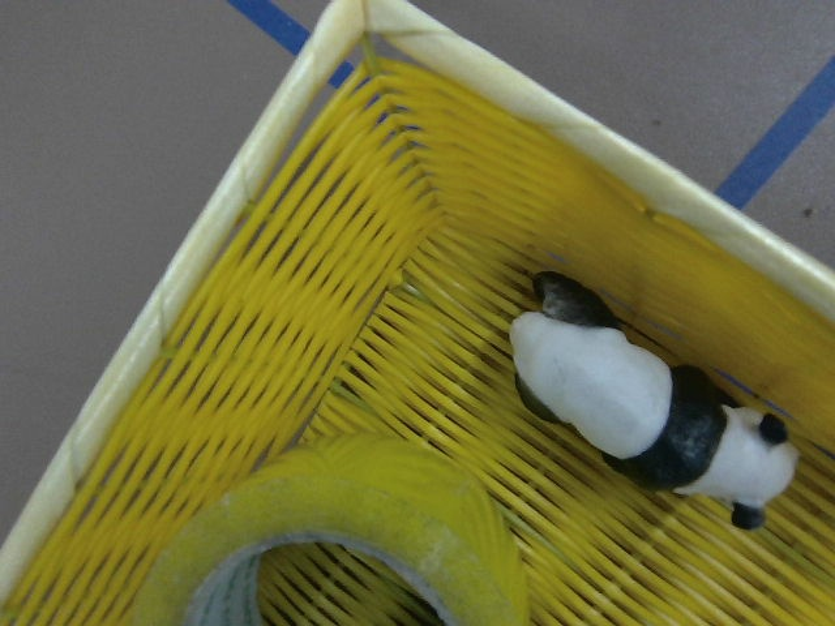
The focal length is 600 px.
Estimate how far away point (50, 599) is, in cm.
17.7
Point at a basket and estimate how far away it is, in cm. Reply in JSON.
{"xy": [346, 286], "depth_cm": 19.8}
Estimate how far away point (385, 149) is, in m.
0.18
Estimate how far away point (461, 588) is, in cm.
15.1
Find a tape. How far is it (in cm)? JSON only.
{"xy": [381, 496], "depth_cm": 15.6}
